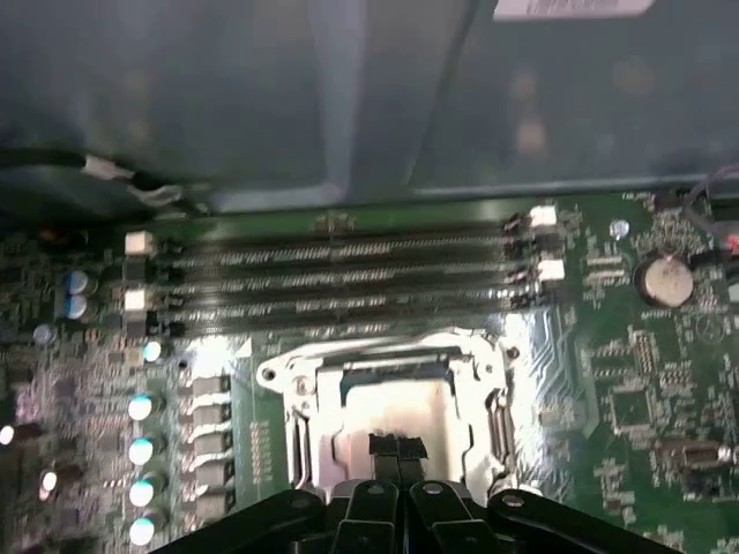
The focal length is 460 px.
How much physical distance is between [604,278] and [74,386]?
212 mm

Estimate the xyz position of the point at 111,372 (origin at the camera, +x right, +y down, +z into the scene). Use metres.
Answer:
(-0.097, 0.034, 0.171)

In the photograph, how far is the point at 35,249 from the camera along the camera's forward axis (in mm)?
176

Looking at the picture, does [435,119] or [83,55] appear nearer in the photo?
[83,55]

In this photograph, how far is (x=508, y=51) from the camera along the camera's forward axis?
0.098 m

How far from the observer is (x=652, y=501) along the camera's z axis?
175 millimetres

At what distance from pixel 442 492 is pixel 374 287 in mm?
84

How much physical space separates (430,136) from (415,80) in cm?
3.0

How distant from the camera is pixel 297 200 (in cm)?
18.2

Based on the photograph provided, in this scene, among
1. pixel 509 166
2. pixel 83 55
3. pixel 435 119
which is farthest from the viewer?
pixel 509 166

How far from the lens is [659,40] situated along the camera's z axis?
0.098 meters

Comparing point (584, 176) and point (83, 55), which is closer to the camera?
point (83, 55)

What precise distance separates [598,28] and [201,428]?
0.168 metres

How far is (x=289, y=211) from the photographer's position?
183 millimetres

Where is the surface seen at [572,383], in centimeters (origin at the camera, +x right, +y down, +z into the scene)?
(8.0, 4.0, 18.0)

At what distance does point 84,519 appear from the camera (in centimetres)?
16.2

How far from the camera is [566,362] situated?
18.1 centimetres

